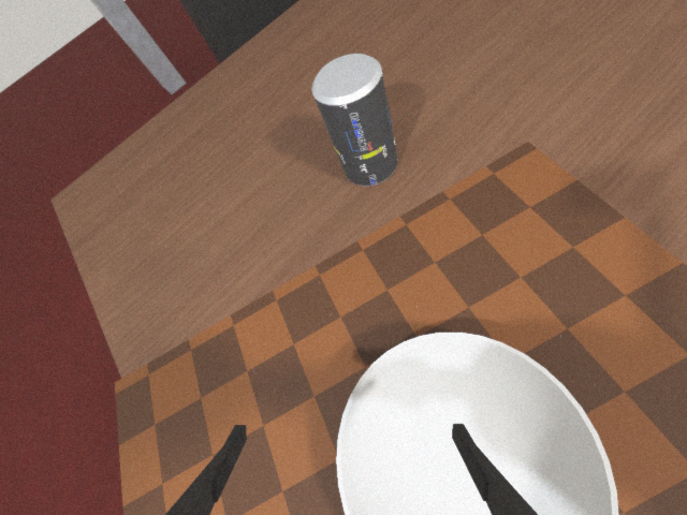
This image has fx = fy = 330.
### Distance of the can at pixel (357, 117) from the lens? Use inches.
Approximately 11.7in.

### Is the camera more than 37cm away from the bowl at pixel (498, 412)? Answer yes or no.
no

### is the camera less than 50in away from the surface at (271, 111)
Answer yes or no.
yes

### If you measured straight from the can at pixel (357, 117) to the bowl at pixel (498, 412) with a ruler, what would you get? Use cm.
Estimated: 27.1cm.

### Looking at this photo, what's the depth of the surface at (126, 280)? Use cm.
42.8cm or so.

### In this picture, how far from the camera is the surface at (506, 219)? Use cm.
I'd say 32.1cm.

